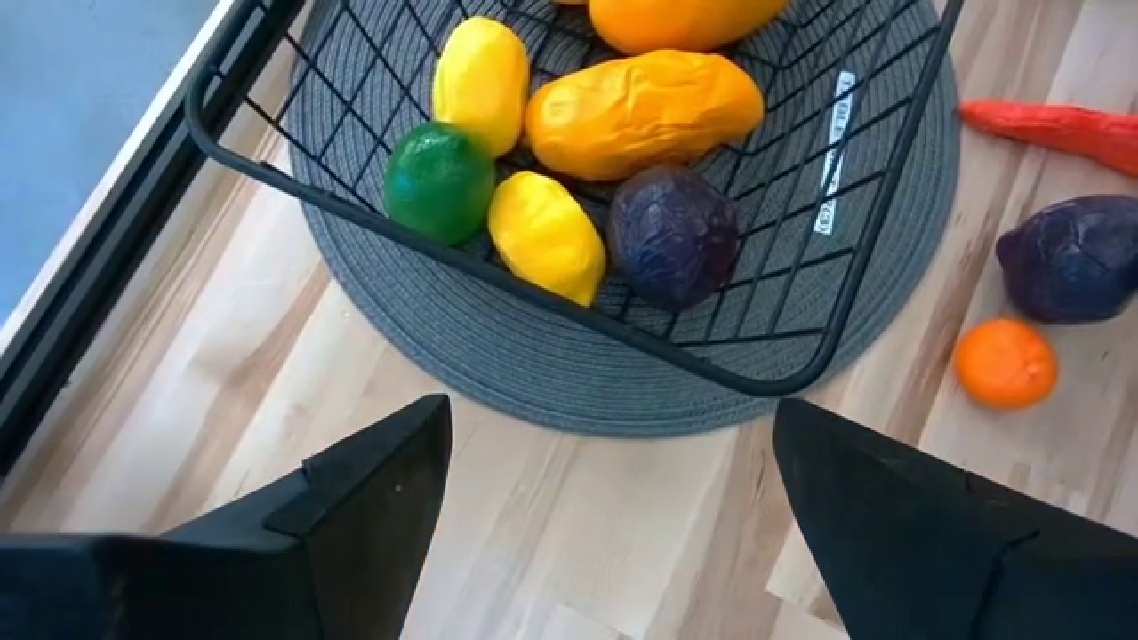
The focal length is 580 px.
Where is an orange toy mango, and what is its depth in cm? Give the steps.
Pixel: (642, 112)
Endpoints: (529, 140), (756, 85)
Span in pixels = sqrt((756 - 529)^2 + (140 - 85)^2) = 234 px
Real span ≈ 11.2 cm
Distance = focal length * real span / span in pixels = 580 * 11.2 / 234 = 27.8 cm
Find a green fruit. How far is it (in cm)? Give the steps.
Pixel: (440, 169)
Endpoints: (392, 158), (487, 203)
Span in pixels = sqrt((487 - 392)^2 + (203 - 158)^2) = 105 px
Real span ≈ 4.5 cm
Distance = focal length * real span / span in pixels = 580 * 4.5 / 105 = 24.9 cm
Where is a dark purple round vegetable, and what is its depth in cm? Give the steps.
Pixel: (1069, 255)
Endpoints: (1066, 201), (1066, 322)
Span in pixels = 322 - 201 = 121 px
Real span ≈ 5.7 cm
Distance = focal length * real span / span in pixels = 580 * 5.7 / 121 = 27.3 cm
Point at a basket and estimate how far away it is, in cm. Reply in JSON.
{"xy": [776, 169], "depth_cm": 31.1}
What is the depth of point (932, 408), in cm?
29.3
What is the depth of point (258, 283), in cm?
29.9
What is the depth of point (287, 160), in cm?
30.9
